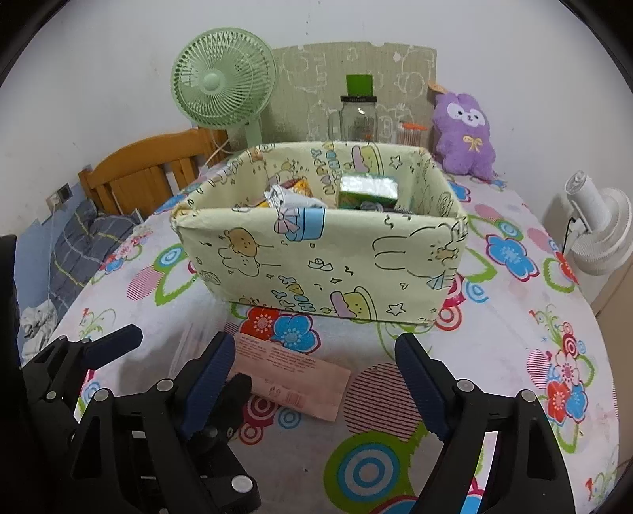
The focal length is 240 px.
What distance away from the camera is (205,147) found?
0.580 m

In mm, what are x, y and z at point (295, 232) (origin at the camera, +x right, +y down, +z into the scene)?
(-11, -21, 132)

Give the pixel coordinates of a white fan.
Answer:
(597, 229)

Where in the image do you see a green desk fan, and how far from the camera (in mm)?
[223, 91], 313 mm

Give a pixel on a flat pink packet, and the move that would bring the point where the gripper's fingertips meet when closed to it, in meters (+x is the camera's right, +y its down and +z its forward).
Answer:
(292, 378), offset (-0.015, 0.034, 0.020)

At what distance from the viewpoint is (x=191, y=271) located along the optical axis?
0.251 meters

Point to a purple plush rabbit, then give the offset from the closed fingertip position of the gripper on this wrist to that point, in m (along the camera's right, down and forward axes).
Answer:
(464, 134), offset (0.294, -0.305, 0.227)

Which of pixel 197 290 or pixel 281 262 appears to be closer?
pixel 281 262

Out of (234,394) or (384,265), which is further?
(384,265)

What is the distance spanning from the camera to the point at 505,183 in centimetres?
37.7

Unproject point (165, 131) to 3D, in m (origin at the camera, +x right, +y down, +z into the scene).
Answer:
(-0.484, -0.453, 0.582)

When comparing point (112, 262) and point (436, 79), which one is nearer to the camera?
point (112, 262)

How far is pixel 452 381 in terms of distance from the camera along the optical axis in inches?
2.84

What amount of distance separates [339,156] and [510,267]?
228 millimetres

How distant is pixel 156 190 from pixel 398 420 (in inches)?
38.01

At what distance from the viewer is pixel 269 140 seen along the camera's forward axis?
0.585 metres

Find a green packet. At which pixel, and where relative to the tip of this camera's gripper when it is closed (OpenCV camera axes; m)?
(367, 191), offset (0.044, -0.104, 0.066)

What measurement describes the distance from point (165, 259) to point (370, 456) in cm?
30.4

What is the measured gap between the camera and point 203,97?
32.0cm

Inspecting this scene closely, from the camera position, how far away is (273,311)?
0.654 ft

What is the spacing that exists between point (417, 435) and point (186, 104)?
56.5 centimetres

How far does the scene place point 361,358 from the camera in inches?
6.46

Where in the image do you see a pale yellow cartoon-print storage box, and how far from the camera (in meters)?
(320,253), 0.140 meters
